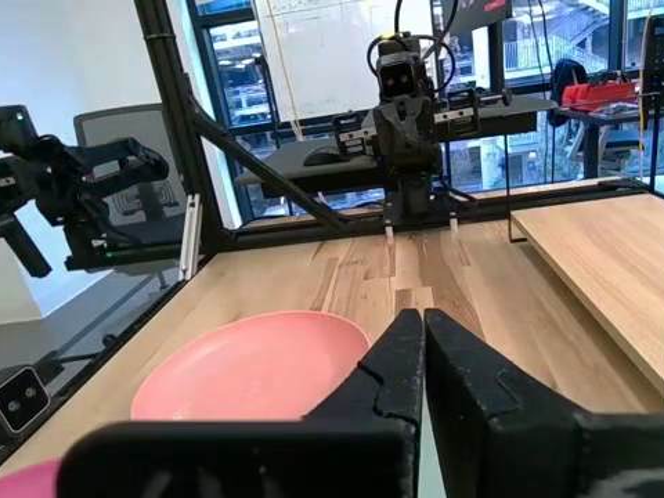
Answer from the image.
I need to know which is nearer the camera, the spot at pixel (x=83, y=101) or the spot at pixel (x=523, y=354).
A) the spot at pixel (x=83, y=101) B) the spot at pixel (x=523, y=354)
B) the spot at pixel (x=523, y=354)

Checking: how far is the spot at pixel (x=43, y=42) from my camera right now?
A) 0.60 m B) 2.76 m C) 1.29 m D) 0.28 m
B) 2.76 m

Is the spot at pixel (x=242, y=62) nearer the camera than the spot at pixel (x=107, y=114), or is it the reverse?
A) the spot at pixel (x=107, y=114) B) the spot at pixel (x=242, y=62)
A) the spot at pixel (x=107, y=114)

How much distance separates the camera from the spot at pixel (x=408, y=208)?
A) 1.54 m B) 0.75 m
B) 0.75 m

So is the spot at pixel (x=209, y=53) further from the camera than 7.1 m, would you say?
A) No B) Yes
A) No

